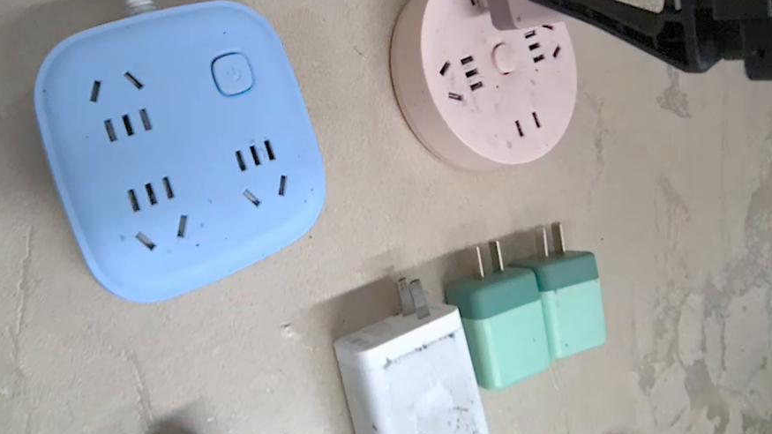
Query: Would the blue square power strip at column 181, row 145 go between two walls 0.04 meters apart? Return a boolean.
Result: false
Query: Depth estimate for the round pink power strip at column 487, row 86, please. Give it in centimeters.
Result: 29.3 centimeters or so.
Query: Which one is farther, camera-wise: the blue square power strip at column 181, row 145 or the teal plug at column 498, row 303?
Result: The teal plug is more distant.
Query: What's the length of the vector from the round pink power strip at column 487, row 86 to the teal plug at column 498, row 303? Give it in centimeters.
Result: Straight line: 9.8 centimeters.
